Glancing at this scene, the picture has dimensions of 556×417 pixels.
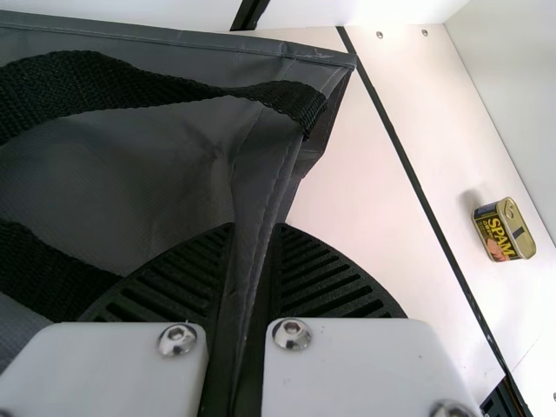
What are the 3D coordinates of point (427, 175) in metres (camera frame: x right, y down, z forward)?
(0.246, -0.045, 0.554)

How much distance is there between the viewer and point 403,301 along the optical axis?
45.8 cm

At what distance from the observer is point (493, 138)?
0.679m

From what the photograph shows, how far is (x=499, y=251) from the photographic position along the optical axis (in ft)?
1.795

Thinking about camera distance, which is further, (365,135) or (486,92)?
(486,92)

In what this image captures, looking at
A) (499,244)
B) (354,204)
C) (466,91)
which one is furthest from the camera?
(466,91)

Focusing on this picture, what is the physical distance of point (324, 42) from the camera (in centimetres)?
53.2

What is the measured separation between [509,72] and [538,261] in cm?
36.2

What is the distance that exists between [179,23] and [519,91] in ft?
2.045

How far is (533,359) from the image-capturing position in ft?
1.781

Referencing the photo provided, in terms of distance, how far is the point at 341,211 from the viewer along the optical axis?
0.452 m

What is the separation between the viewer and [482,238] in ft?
1.857

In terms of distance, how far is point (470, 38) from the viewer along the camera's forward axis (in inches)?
26.92

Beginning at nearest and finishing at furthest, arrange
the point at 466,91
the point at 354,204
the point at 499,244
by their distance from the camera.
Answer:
the point at 354,204 < the point at 499,244 < the point at 466,91

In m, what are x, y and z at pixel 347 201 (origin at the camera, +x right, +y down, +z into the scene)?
(0.095, -0.002, 0.461)

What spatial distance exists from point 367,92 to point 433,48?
250 millimetres

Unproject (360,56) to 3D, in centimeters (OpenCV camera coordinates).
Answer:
(13.8, -24.4, 56.1)

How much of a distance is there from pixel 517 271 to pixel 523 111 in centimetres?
30.4

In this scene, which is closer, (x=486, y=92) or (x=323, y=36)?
(x=323, y=36)

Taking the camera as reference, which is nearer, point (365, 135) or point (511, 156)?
point (365, 135)

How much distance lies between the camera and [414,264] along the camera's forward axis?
0.484 metres

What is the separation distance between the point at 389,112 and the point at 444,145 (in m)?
0.128

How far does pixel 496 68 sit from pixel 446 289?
46.2cm
